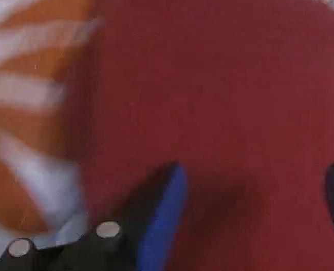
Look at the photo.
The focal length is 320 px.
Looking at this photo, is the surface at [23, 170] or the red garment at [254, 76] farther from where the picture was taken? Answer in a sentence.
Comparing how far the surface at [23, 170] and the red garment at [254, 76] are from the camera, the farther is the red garment at [254, 76].
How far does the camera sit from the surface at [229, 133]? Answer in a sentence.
Along the camera's viewing axis, the surface at [229, 133] is 16.8 cm out.
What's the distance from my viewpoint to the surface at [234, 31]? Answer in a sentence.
In this image, the depth of the surface at [234, 31] is roughly 18.9 cm.
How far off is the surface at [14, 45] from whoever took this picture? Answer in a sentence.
The distance between the lens and the surface at [14, 45] is 13.1 cm.
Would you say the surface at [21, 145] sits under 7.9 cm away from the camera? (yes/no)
No.
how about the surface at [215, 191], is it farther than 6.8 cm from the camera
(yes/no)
Yes.
